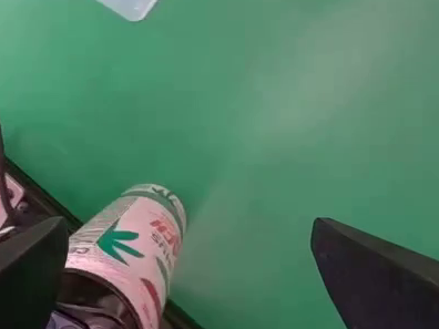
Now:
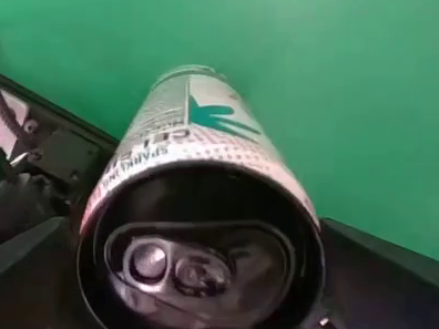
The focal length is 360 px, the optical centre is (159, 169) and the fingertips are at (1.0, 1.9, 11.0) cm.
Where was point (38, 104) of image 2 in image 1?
[32, 190]
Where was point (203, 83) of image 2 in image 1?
[139, 208]
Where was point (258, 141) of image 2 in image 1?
[131, 264]
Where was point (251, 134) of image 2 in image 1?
[131, 258]
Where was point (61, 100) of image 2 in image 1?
[53, 189]
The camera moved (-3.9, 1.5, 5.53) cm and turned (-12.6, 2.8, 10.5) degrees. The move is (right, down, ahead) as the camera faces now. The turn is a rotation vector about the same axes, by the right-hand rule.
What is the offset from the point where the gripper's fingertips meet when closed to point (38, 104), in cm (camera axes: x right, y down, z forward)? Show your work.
Same point in image 1: (32, 190)
Lens distortion: small
With the camera's turn undone = (32, 190) rotated by (12.6, -2.8, -10.5) degrees = (10, 136)
Disparity in y = 136 - 104 = 32 px
Pixels from centre = 136 - 169 = -33 px
Depth = (focal length * move down - pixels from centre * move ahead) / disparity = (360 * 1.5 - (-33) * 5.53) / 32 = (540 - (-182.49)) / 32 = 722.49 / 32 = 22.6 cm
Right of the camera = (x - centre x) * depth / focal length = (38 - 159) * 22.6 / 360 = -7.6 cm
Down from the camera = (y - centre y) * depth / focal length = (104 - 169) * 22.6 / 360 = -4.1 cm
Offset = (right, down, depth) - fingertips = (-7.6, -4.1, 22.6) - (1.0, 1.9, 11.0) = (-8.6, -6.0, 11.6) cm
Would closing now pinch that exact spot? no
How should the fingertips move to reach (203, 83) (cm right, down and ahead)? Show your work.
Same point in image 1: (139, 208)
Lens distortion: small
With the camera's turn undone = (139, 208) rotated by (12.6, -2.8, -10.5) degrees = (122, 134)
Disparity in x = 122 - 203 = -81 px
Pixels from centre = 122 - 159 = -37 px
Depth = (focal length * move right - pixels from centre * move ahead) / disparity = (360 * (-3.9) - (-37) * 5.53) / (-81) = (-1404 - (-204.61)) / (-81) = -1199.39 / (-81) = 14.8 cm
Right of the camera = (x - centre x) * depth / focal length = (203 - 159) * 14.8 / 360 = 1.8 cm
Down from the camera = (y - centre y) * depth / focal length = (83 - 169) * 14.8 / 360 = -3.5 cm
Offset = (right, down, depth) - fingertips = (1.8, -3.5, 14.8) - (1.0, 1.9, 11.0) = (0.8, -5.4, 3.8) cm
Would closing now pinch that exact spot? no
